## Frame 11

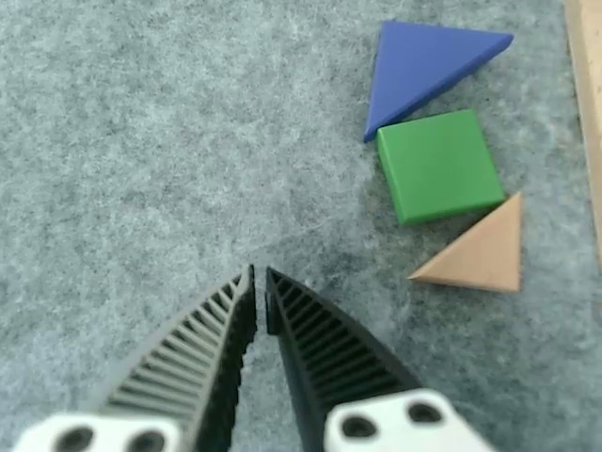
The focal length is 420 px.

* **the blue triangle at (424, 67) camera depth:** 15.5cm
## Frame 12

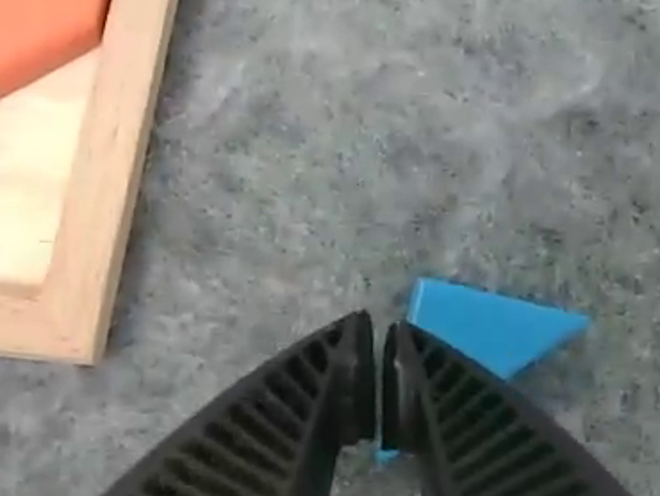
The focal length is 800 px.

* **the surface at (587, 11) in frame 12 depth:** 17.6cm
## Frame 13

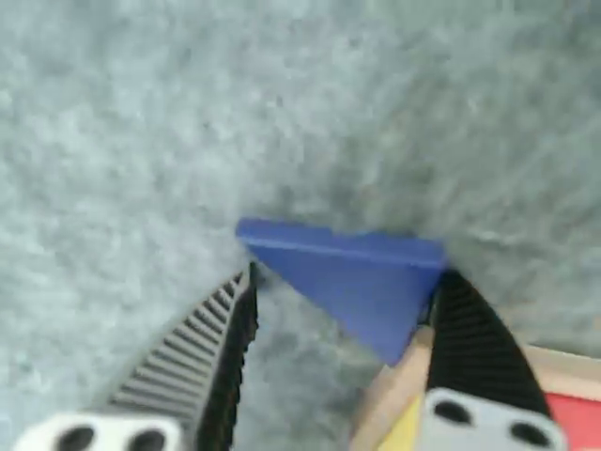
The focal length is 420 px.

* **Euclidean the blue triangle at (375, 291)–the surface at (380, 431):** 6.1cm
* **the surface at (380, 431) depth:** 14.2cm
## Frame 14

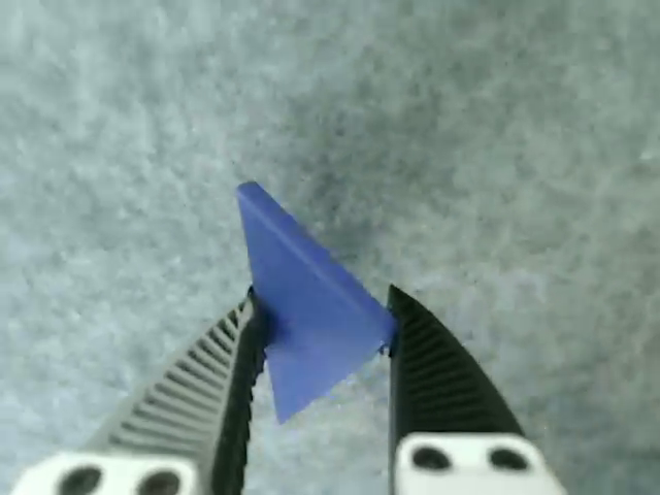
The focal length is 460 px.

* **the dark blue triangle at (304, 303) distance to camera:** 11.1cm
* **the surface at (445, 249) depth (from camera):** 14.0cm
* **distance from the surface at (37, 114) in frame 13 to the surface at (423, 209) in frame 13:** 8.8cm
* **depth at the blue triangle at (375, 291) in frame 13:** 11.0cm
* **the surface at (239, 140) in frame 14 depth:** 12.4cm
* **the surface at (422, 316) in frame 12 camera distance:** 14.9cm
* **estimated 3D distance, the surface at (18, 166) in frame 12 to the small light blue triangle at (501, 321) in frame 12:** 9.2cm
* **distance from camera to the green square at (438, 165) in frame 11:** 14.6cm
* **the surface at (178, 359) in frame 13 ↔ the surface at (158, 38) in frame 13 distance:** 6.3cm
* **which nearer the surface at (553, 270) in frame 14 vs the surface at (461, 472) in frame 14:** The surface at (461, 472) in frame 14
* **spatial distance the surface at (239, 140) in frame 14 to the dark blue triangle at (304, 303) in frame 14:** 4.7cm
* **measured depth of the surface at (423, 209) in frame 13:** 10.0cm
